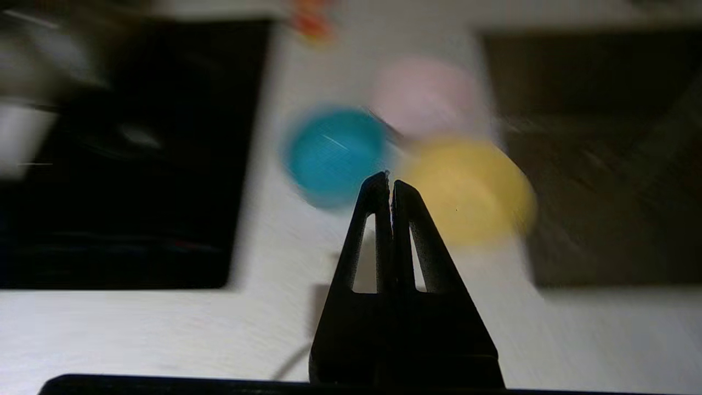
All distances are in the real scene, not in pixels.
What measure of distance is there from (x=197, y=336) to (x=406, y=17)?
0.51 meters

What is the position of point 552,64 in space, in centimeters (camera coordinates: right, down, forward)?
(26.8, -18.6, 47.5)

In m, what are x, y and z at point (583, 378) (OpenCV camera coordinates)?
(0.197, 0.150, 0.303)

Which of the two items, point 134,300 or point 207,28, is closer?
point 134,300

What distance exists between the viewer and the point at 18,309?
344mm

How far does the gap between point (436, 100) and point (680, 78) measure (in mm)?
311

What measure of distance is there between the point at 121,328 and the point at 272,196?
0.19 m

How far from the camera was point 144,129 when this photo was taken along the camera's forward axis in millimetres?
441

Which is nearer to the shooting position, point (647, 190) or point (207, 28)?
point (647, 190)

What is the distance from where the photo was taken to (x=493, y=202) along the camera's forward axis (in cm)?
36.9

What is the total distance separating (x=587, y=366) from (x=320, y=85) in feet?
1.39

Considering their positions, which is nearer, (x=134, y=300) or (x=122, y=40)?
(x=134, y=300)

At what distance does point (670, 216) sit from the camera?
1.201 ft

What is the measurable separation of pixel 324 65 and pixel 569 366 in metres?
0.44

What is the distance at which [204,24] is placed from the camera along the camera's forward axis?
532 mm

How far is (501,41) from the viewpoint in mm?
502

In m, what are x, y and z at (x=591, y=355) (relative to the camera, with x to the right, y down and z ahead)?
(0.210, 0.134, 0.312)

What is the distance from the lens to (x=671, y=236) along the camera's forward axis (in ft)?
1.17

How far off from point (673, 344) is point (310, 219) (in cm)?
35.2

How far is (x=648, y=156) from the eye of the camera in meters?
0.40

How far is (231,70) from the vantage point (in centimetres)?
48.8
